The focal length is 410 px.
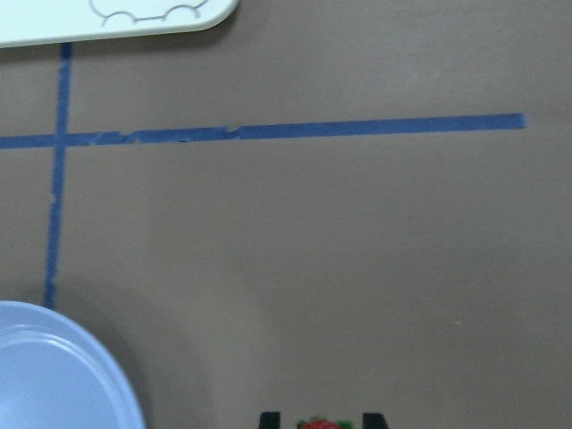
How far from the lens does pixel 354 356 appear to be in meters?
0.262

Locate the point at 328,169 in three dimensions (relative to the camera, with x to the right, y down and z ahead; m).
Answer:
(0.028, -0.029, 0.277)

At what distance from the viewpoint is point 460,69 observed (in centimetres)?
26.9

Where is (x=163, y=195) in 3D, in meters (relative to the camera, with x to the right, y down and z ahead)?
(-0.090, -0.013, 0.301)

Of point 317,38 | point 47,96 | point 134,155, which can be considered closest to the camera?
point 317,38

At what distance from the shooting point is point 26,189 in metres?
0.323

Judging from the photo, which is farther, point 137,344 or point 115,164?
point 115,164

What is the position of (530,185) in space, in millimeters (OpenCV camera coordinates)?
(149, -17, 253)

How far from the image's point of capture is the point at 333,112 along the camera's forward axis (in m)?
0.282

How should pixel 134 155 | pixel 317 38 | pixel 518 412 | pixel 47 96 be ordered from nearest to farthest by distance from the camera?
pixel 518 412, pixel 317 38, pixel 134 155, pixel 47 96

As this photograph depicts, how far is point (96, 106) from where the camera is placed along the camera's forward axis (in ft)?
1.053

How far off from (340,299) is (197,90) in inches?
7.15

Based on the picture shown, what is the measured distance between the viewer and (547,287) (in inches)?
9.63

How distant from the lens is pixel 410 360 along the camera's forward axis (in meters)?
0.252

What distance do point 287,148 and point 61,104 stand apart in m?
0.189

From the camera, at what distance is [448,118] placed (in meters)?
0.272

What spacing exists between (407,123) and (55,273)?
27.6 centimetres

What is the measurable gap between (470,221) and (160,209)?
0.692ft

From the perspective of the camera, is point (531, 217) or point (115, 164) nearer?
point (531, 217)

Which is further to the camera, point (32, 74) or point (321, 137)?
point (32, 74)

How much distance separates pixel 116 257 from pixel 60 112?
12.7 centimetres

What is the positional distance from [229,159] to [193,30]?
0.104 meters

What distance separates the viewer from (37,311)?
0.291m
